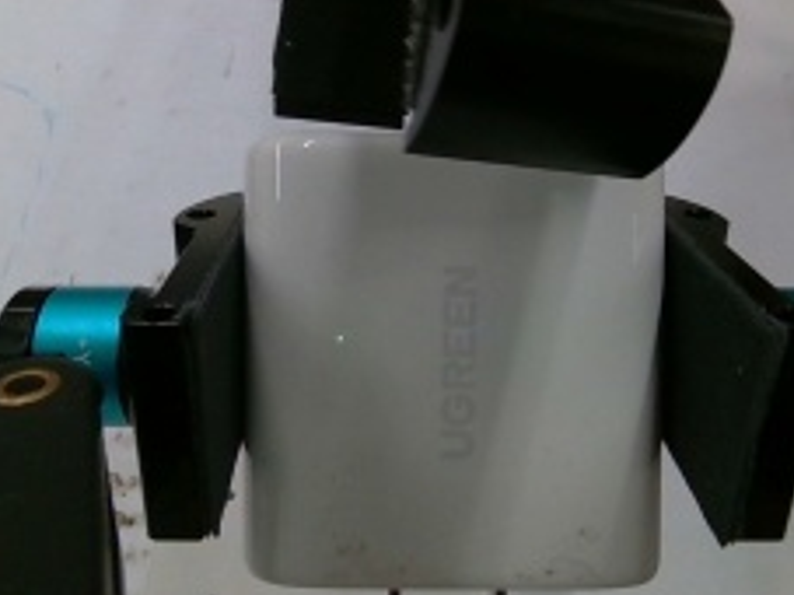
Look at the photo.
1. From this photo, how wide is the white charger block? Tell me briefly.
About 0.040 m, judging by the image.
